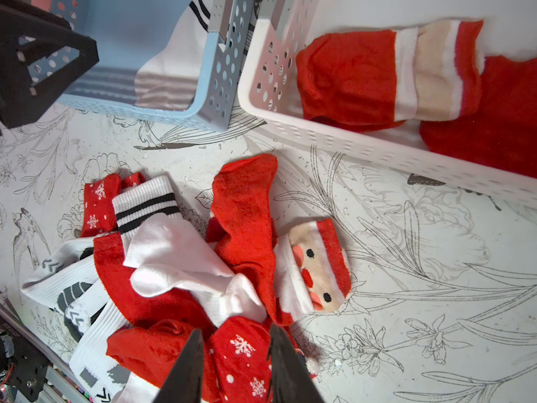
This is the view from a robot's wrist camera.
### Estimate how far the plain red soft fabric sock at 495,143 sits to the left or right of the gripper tips. Reply in plain English.
Looks like 8 inches to the right.

### Which direction, left or right, aligns the end effector with the white basket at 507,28? Reply in plain English.
Confirmed: right.

### Quick check: fingertips to the white basket, along the approach axis, how far? Reply in plain English.
7 inches forward.

### Report the distance the plain red soft fabric sock at 495,143 lies ahead of the fingertips along the gripper's heading. Reply in plain English.
Approximately 5 inches.

### The plain red soft fabric sock at 495,143: how far above or below the gripper axis, as the wrist camera sees it? Reply in plain English.
2 inches up.

